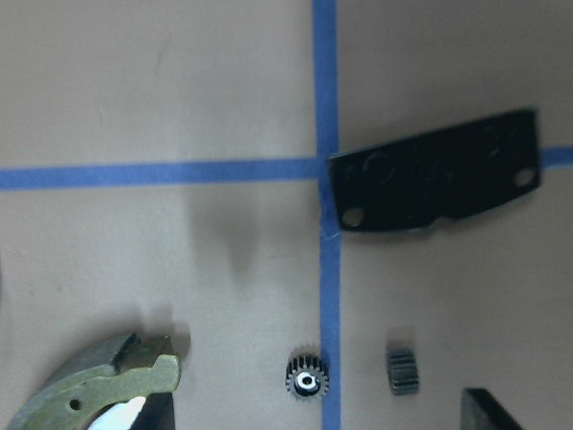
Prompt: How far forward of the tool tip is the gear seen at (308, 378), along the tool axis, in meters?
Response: 0.073 m

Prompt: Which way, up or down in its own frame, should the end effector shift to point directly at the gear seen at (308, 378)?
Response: down

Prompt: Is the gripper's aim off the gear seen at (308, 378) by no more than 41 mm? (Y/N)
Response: Y

